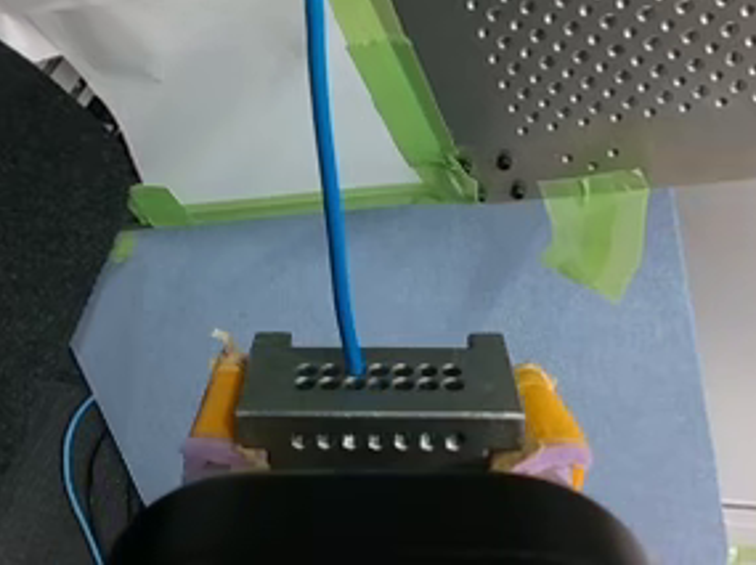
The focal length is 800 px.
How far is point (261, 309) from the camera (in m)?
0.829
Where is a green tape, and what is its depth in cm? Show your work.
Position in the image: (595, 202)
Edges: (554, 238), (642, 235)
Apparent size = sqrt((642 - 554)**2 + (238 - 235)**2) = 88 px
Physical size ~ 6.1 cm
Depth = focal length * physical size / apparent size = 800 * 6.1 / 88 = 55.5 cm
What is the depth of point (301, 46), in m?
0.525
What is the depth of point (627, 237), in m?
0.543
